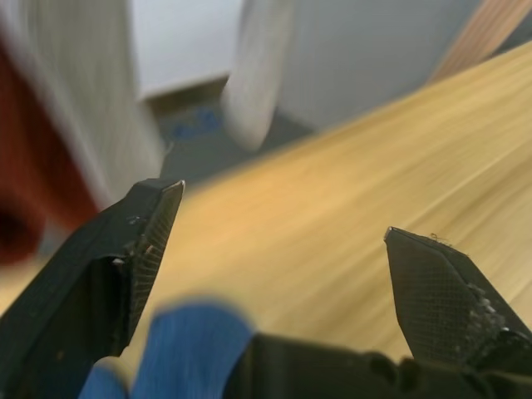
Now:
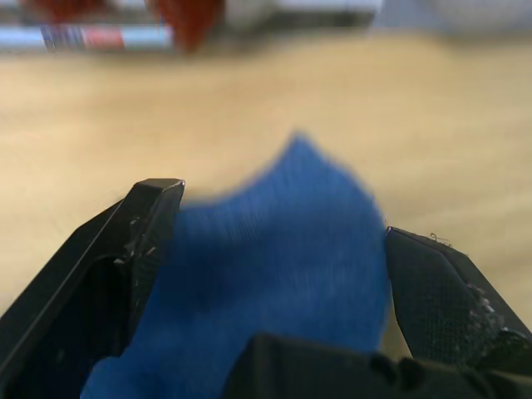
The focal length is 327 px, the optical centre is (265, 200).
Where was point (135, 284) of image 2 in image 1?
on the gripper
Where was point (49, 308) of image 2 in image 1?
on the gripper
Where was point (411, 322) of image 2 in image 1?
on the gripper
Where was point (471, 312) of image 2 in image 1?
on the gripper
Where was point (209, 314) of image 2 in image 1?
out of view
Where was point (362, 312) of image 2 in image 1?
out of view
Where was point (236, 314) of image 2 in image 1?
out of view
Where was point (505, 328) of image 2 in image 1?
on the gripper
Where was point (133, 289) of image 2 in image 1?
on the gripper
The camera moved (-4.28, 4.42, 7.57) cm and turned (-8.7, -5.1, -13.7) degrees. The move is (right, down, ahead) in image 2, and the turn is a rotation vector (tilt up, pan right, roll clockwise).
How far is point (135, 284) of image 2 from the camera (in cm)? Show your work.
In image 1: it moves with the camera, so can't triangulate
Depth by eye ≈ 6.5 cm
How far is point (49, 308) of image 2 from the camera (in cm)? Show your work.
In image 1: it moves with the camera, so can't triangulate
Depth by eye ≈ 5.3 cm
